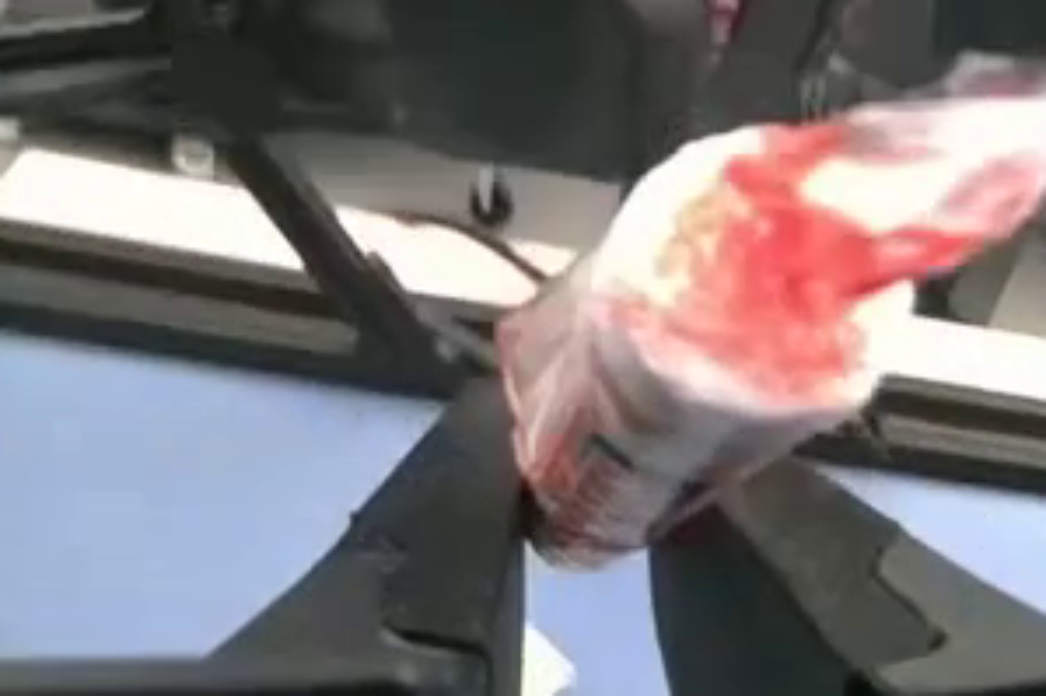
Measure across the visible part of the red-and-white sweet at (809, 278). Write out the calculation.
Actual size: about 1.7 cm
Edges: (719, 134), (876, 383)
Apparent size = sqrt((876 - 719)^2 + (383 - 134)^2) = 294 px
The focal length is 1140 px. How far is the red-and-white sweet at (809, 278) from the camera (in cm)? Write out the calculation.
Depth = focal length * actual size / apparent size = 1140 * 1.7 / 294 = 6.6 cm
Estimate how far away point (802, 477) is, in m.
0.09
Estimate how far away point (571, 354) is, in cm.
7.4
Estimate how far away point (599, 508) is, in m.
0.08
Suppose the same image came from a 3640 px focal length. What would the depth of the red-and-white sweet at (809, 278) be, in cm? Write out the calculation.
Depth = focal length * actual size / apparent size = 3640 * 1.7 / 294 = 21.0 cm
